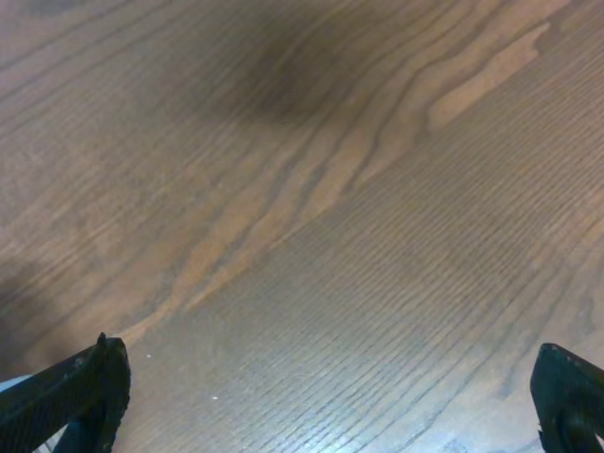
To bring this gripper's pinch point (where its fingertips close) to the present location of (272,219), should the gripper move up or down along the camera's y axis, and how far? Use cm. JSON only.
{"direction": "up", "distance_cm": 3.9}

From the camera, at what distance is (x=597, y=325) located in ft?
0.880

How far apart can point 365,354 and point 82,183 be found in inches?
9.59

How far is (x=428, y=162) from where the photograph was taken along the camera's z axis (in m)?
0.291

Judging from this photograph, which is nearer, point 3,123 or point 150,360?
point 150,360

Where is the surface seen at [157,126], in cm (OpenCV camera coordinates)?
(-10.8, -7.5, 31.4)

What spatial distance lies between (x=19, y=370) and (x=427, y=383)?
0.291 meters

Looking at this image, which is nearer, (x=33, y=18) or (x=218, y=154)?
(x=218, y=154)

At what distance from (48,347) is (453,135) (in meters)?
0.332

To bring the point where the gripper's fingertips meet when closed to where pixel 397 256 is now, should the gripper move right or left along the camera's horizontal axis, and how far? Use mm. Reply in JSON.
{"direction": "right", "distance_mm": 61}

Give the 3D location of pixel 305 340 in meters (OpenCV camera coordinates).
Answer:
(0.003, 0.080, 0.288)

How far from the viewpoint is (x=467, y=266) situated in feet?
0.922

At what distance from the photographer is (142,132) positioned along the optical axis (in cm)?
31.5

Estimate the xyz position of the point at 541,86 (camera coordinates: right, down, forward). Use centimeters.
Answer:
(17.7, -10.4, 28.8)

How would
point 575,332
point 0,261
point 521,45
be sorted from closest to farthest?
point 575,332
point 521,45
point 0,261

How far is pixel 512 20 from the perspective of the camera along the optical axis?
294mm

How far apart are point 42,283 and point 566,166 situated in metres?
0.392

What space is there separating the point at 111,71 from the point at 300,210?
183 mm

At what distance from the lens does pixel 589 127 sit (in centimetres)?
28.1

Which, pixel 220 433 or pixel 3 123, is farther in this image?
pixel 3 123

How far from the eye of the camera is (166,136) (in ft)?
1.025

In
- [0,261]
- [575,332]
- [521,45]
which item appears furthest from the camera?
[0,261]

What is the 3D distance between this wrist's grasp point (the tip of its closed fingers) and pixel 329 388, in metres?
0.204

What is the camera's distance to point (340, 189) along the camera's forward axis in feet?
0.969

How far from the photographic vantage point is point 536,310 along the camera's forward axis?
27.3cm

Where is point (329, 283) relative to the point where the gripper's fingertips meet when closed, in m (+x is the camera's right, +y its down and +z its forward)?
(0.013, 0.006, 0.195)

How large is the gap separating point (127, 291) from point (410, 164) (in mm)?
225
